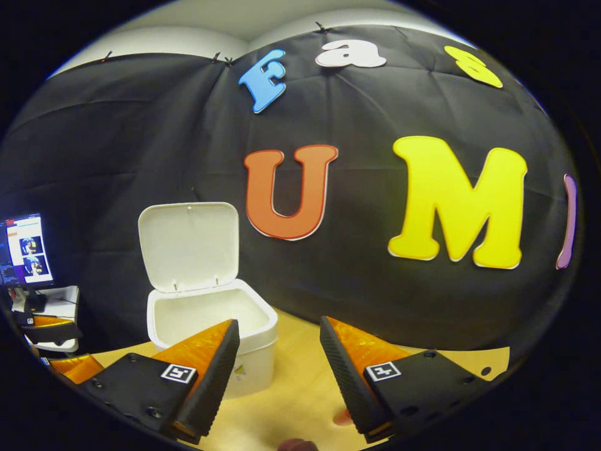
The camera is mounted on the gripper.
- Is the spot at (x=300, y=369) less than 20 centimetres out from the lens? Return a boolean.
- False
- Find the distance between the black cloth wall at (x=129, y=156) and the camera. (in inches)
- 22 inches
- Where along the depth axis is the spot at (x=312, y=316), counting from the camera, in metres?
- 0.56 metres
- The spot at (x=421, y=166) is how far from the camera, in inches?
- 15 inches
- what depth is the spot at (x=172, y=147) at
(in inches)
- 23 inches
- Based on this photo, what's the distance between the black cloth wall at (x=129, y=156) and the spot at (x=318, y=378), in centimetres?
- 108 centimetres
